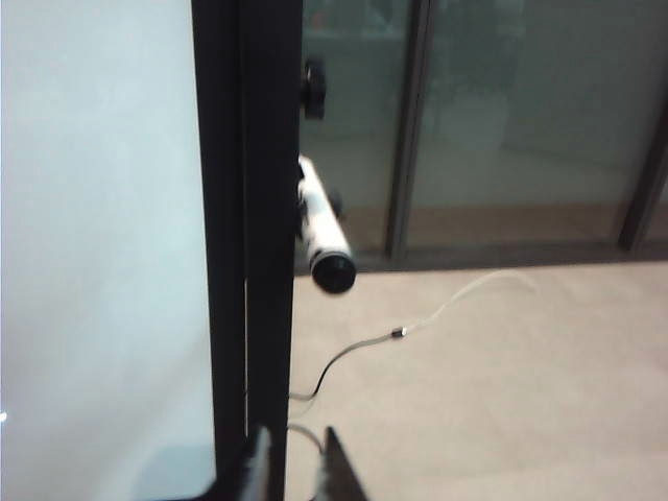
[request] How much further away from here is the spot at pixel (50, 344) than the marker at pixel (321, 233) in m?
[reply] 0.04
[request] How much distance lies between the spot at pixel (595, 245) and the marker at pixel (321, 233), point to point in m?
[reply] 2.17
[request] Which is further into the scene, the spot at pixel (580, 128) or the spot at pixel (595, 245)?
[reply] spot at pixel (595, 245)
[request] Is the spot at pixel (400, 310) in front of the spot at pixel (297, 197), as seen from the camera? True or false?
[reply] False.
[request] Which has the larger distance to the camera, the spot at pixel (545, 176) or the spot at pixel (546, 33)?
[reply] spot at pixel (545, 176)
[request] how far between the spot at pixel (50, 344) and the spot at pixel (580, 128)
Report lengths in m.
[reply] 1.92
